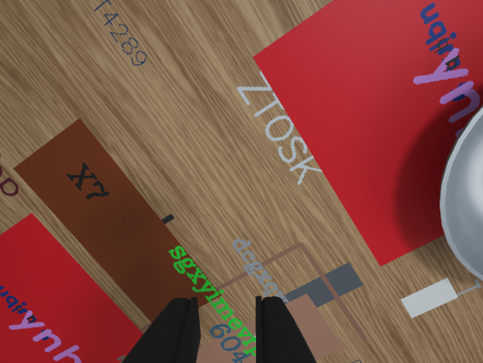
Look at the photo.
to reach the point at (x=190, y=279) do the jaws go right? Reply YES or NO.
NO
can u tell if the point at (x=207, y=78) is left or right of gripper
left
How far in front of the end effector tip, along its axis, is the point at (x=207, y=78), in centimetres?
14.7
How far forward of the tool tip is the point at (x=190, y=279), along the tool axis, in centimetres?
14.3
